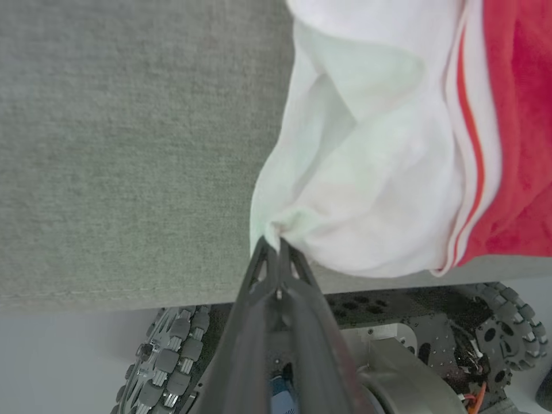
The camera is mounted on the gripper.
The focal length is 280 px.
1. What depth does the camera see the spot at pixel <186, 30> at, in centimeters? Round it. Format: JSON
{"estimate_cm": 9}
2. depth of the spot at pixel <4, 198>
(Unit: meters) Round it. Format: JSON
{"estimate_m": 0.10}
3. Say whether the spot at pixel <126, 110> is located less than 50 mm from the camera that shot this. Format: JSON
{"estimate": false}
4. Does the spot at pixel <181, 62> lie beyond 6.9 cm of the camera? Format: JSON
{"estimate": true}
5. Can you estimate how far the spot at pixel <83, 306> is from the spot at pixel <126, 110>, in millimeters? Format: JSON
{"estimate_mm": 86}
